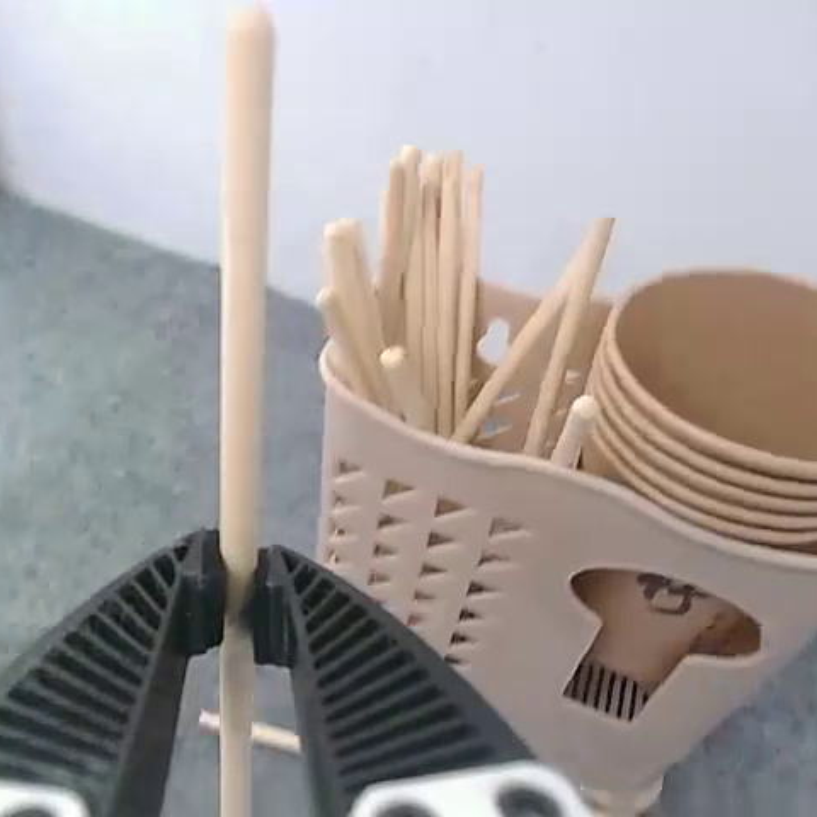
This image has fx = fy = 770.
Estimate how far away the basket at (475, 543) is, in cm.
22.4
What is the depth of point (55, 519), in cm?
36.0
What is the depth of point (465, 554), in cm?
22.2
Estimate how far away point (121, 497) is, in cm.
37.0
